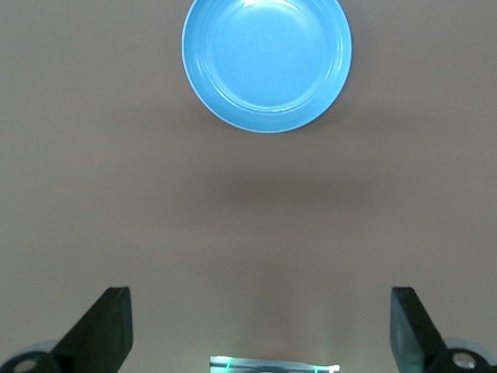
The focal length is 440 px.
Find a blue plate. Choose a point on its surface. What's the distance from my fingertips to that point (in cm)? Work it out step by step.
Where the fingertips would meet: pixel (262, 296), depth: about 16.4 cm
Blue plate: pixel (266, 46), depth: about 52.7 cm
Ahead = object depth - fingertip depth = 52.7 - 16.4 = 36.3 cm
Right of the fingertips: about -1.8 cm
Down from the fingertips: about -16.3 cm
Distance = sqrt(ahead^2 + right^2 + down^2) = sqrt(36.3^2 + (-1.8)^2 + (-16.3)^2) = 39.8 cm
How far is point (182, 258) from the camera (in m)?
0.612
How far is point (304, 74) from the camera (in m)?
0.534
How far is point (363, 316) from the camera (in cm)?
62.9
